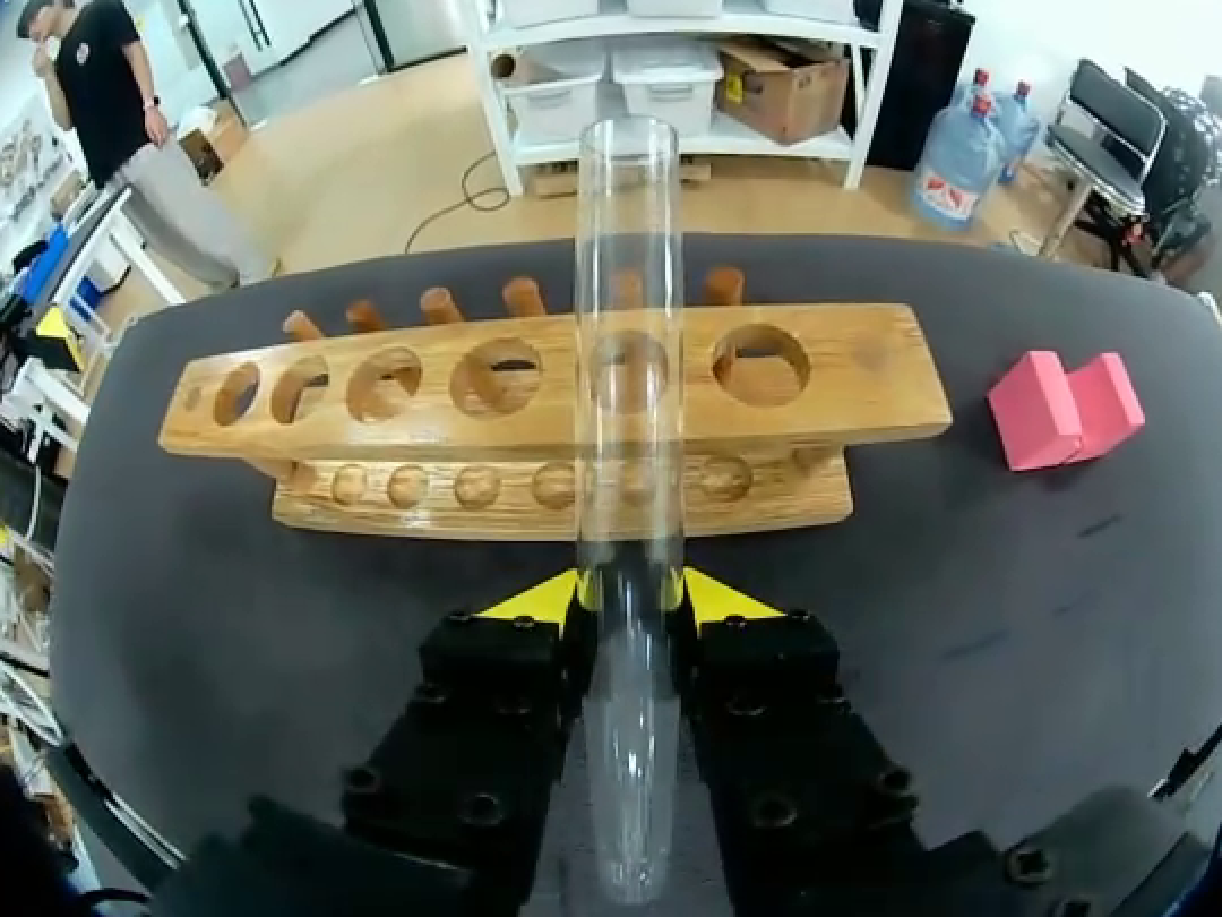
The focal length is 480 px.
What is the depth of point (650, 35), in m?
1.22
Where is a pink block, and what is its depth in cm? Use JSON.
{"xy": [1033, 404], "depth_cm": 15.5}
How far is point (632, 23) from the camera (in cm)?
94.1
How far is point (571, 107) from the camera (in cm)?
120.1
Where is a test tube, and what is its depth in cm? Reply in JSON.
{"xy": [632, 347], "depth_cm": 9.1}
